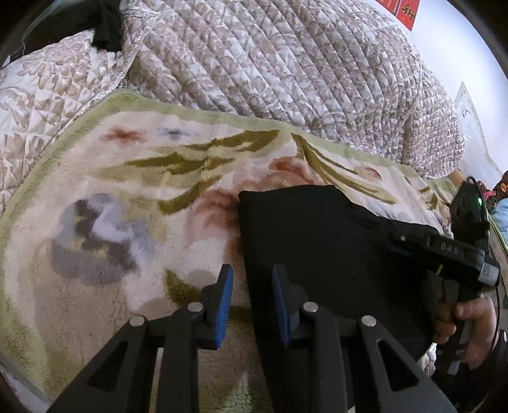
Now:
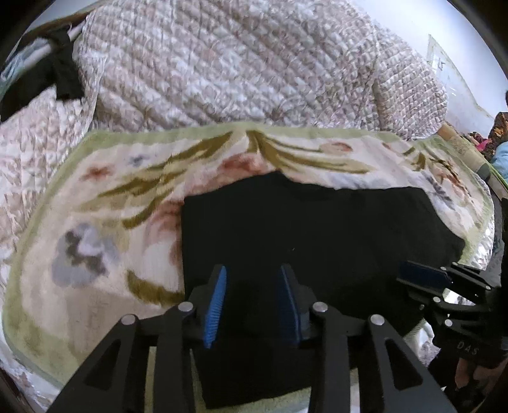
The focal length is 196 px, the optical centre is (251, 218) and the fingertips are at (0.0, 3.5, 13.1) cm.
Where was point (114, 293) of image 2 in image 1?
[150, 301]
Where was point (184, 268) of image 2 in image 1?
[246, 276]
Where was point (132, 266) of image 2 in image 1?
[172, 265]
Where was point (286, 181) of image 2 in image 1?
[345, 198]
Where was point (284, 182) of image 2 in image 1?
[344, 199]
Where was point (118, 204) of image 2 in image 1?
[152, 179]
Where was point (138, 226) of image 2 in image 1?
[178, 213]
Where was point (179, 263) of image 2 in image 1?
[237, 269]
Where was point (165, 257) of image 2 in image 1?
[218, 259]
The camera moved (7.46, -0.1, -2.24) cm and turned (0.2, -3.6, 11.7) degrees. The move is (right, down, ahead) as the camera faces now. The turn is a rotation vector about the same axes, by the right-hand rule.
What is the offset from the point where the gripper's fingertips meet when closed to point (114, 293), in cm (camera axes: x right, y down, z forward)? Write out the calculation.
In image 1: (150, 301)
Lens distortion: too large to triangulate
Depth by eye ≈ 13.5 cm
Right of the camera ≈ -12.3 cm
Down from the camera ≈ 6.8 cm
Offset = (right, down, depth) - fingertips = (-12.3, 6.8, 13.5) - (0.0, 3.5, 13.1) = (-12.3, 3.3, 0.4) cm
Between the fingers? no
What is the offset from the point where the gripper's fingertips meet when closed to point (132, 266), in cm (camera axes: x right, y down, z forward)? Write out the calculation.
In image 1: (172, 265)
Lens distortion: too large to triangulate
Depth by eye ≈ 16.2 cm
Right of the camera ≈ -11.6 cm
Down from the camera ≈ 4.7 cm
Offset = (right, down, depth) - fingertips = (-11.6, 4.7, 16.2) - (0.0, 3.5, 13.1) = (-11.6, 1.2, 3.1) cm
Between the fingers? no
